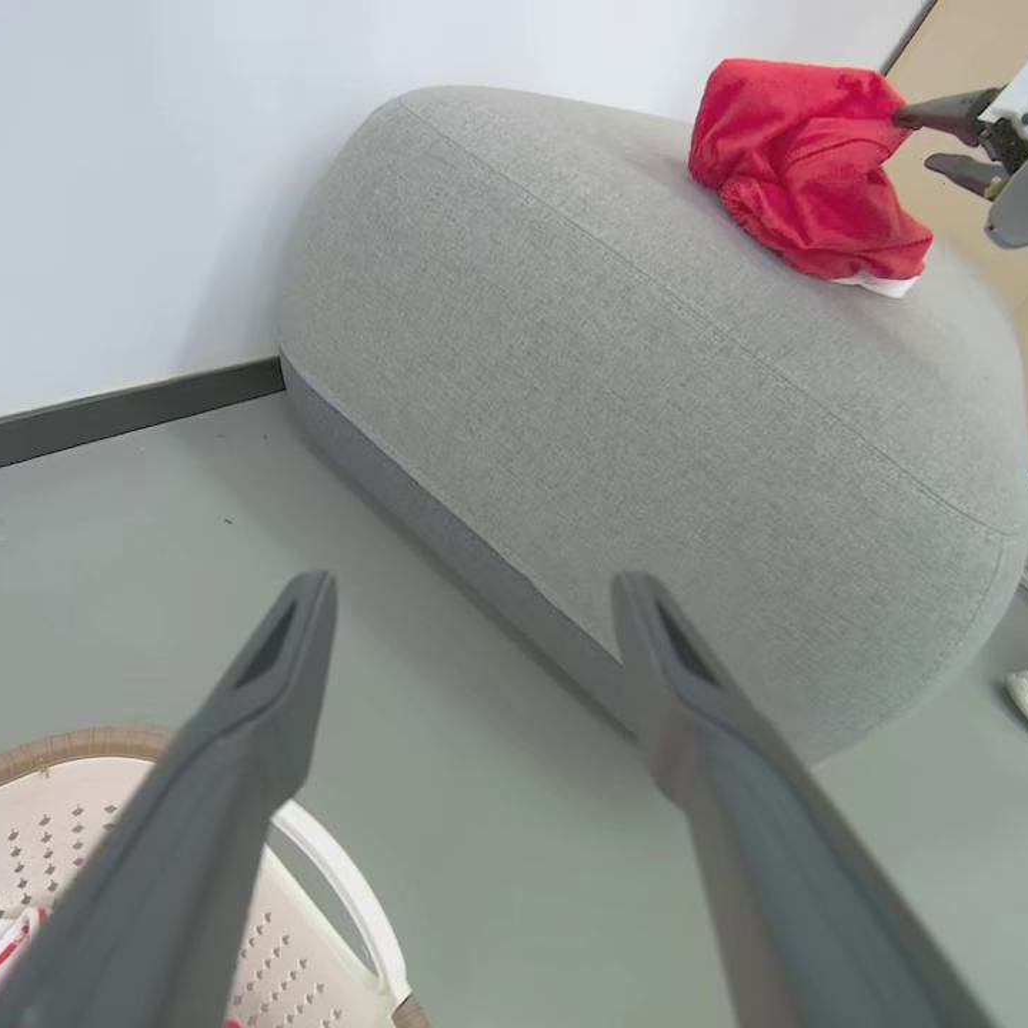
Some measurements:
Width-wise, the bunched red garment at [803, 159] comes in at 12.8 cm.
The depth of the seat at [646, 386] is 42.2 cm.
